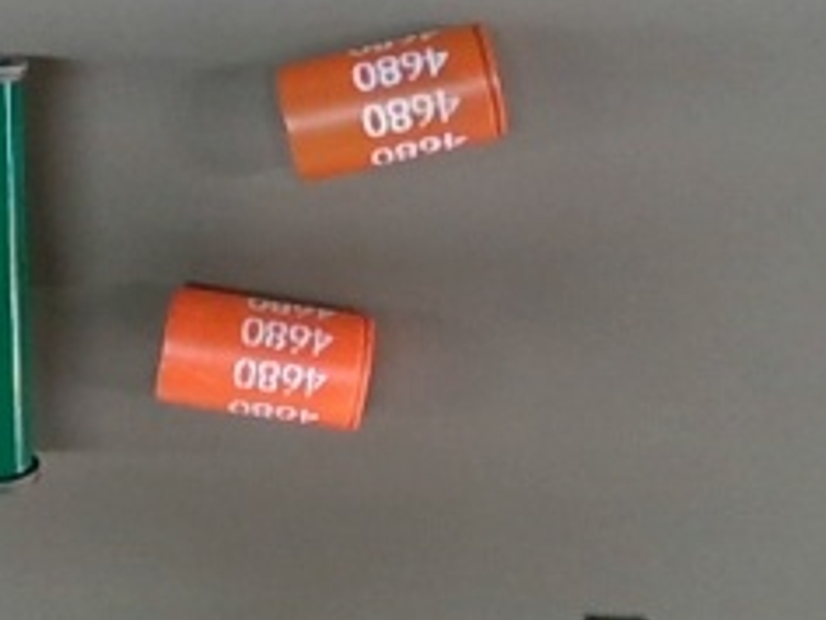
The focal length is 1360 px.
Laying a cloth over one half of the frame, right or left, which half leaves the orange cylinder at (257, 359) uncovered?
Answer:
right
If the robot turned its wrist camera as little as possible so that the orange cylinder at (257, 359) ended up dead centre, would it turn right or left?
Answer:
left
